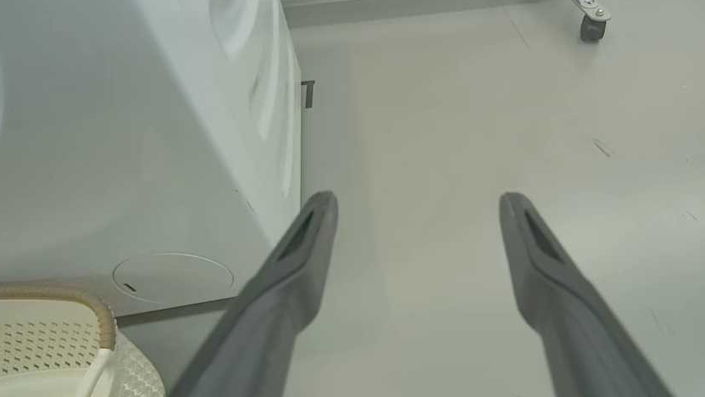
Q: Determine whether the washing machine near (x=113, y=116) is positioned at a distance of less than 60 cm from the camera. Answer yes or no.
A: yes
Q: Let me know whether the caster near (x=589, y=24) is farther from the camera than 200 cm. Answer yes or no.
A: no
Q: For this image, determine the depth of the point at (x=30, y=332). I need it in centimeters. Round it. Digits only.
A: 42
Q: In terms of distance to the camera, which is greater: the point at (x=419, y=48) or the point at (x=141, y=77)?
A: point at (x=419, y=48)
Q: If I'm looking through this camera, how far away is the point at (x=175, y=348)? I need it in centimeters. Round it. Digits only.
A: 48
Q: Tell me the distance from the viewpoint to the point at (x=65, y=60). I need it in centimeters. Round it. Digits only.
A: 26
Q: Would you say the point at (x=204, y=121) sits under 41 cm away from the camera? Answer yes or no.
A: yes
